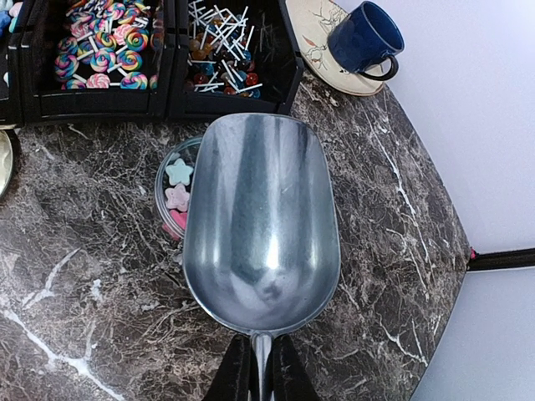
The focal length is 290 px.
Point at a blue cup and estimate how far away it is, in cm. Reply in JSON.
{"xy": [366, 39], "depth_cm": 32.1}
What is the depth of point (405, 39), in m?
0.403
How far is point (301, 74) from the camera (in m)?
0.250
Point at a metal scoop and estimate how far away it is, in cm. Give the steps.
Pixel: (262, 246)
Endpoints: (183, 257), (339, 257)
Apparent size = 339 - 183 = 156 px
True size ~ 5.8 cm
Distance = focal length * true size / apparent size = 290 * 5.8 / 156 = 10.8 cm
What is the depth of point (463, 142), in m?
0.441
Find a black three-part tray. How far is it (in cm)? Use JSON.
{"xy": [34, 99], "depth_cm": 16.1}
